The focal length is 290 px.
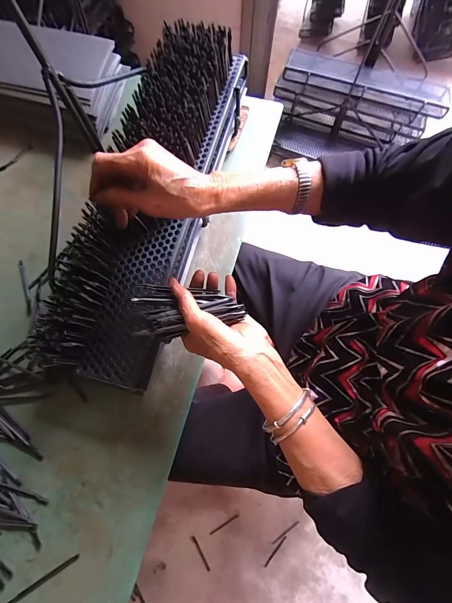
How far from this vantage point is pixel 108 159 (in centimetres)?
29.4

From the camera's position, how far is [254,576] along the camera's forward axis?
81.6 cm

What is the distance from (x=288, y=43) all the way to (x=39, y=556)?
2.545 meters

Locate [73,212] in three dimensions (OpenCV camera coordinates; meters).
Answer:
(-0.296, -0.168, 0.565)

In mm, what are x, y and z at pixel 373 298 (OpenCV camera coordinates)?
(215, -2, 432)

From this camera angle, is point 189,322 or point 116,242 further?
point 116,242

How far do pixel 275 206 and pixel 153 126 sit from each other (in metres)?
0.226

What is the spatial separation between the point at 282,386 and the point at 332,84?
1380mm

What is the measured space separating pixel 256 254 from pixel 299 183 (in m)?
0.236

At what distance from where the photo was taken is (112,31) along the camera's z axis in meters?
1.148

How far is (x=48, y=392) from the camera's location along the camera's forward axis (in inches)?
16.67

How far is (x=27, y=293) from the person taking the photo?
0.481 meters

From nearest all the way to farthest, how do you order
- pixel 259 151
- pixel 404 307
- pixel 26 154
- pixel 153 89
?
pixel 404 307 < pixel 153 89 < pixel 26 154 < pixel 259 151

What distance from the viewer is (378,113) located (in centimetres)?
127.6

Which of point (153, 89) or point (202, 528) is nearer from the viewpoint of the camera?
point (153, 89)

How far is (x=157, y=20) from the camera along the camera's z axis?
147.1 cm

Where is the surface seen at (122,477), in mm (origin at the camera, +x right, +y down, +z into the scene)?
(-147, 251, 389)

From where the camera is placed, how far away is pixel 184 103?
0.454m

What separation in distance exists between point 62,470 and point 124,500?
0.100 metres

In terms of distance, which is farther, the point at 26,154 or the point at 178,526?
the point at 178,526

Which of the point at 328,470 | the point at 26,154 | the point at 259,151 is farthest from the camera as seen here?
the point at 259,151

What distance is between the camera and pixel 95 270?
394 mm

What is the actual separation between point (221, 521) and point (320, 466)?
0.785 m
